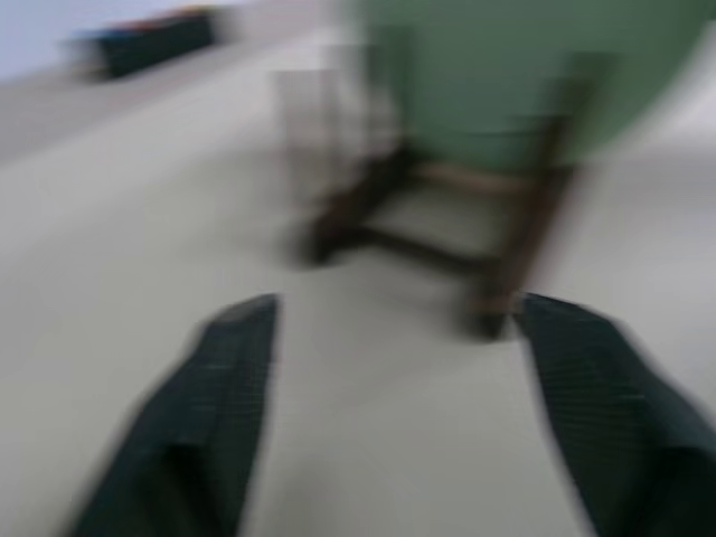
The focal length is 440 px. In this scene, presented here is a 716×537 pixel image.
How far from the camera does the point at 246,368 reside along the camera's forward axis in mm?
73

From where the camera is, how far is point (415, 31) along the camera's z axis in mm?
227

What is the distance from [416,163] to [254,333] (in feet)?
0.802

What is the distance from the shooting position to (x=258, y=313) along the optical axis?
0.084 meters

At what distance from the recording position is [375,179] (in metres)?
0.264

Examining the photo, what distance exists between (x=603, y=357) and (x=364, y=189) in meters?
0.201

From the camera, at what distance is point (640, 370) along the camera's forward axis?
0.222ft

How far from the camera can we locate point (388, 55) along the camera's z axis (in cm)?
24.4

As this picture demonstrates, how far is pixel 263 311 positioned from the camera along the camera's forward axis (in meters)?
0.088

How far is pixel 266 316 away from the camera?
89mm

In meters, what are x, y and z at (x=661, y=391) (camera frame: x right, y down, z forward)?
(0.045, 0.018, 0.065)

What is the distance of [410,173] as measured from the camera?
0.973ft

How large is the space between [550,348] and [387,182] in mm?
201

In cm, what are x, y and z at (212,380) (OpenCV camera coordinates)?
(-2.2, 1.6, 6.5)

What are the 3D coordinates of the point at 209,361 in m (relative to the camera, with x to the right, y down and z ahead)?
(-0.023, 0.014, 0.069)
